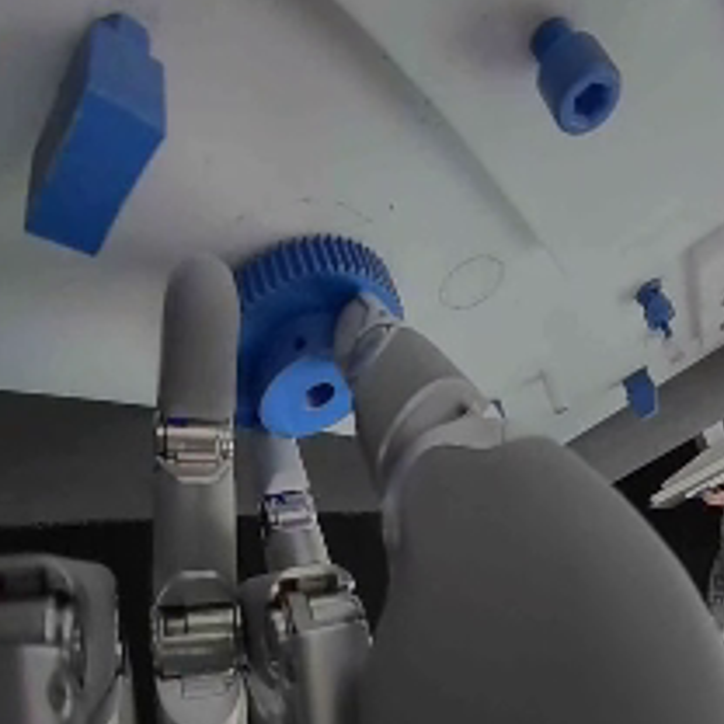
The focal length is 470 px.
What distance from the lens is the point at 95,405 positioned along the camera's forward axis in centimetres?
14.0

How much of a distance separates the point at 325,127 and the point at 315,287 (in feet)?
0.112

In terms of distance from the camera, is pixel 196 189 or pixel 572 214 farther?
pixel 572 214

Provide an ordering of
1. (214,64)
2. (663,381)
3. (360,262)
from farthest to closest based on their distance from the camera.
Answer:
1. (663,381)
2. (360,262)
3. (214,64)

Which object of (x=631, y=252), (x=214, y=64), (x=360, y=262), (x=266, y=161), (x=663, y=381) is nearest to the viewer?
(x=214, y=64)

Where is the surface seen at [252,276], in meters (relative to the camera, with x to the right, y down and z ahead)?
(-0.028, -0.018, 0.121)

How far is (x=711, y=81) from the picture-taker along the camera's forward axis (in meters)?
0.101

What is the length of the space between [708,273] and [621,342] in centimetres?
6.4

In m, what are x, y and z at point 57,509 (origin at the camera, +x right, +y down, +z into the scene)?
(-0.133, 0.043, 0.176)

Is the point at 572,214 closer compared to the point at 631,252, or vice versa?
the point at 572,214

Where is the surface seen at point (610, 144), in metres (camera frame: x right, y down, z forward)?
(0.065, -0.051, 0.115)

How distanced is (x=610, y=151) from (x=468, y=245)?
0.049 meters

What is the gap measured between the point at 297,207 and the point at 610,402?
0.283m

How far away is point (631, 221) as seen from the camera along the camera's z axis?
142 mm

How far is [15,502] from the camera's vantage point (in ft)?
0.521

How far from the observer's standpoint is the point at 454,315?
6.83 inches

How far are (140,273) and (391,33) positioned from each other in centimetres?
7.2

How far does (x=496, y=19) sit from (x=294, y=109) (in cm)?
4.2

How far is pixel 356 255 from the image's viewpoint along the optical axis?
0.417 ft

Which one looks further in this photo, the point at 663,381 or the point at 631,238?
the point at 663,381

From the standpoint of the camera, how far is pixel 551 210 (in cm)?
12.5

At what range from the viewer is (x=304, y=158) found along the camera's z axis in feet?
0.348

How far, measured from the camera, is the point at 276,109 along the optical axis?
95 millimetres
